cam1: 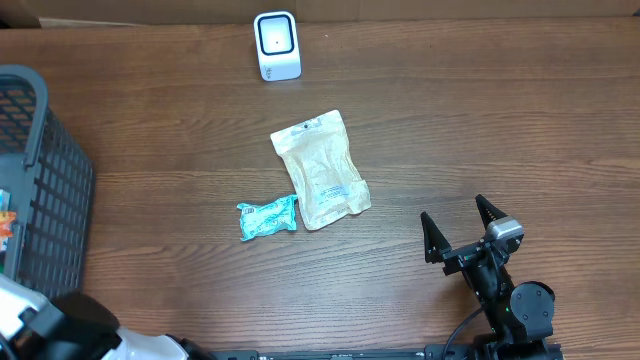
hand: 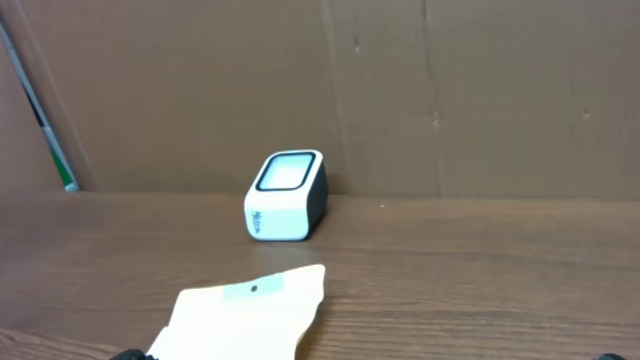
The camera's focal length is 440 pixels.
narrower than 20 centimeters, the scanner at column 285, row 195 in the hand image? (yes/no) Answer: Yes
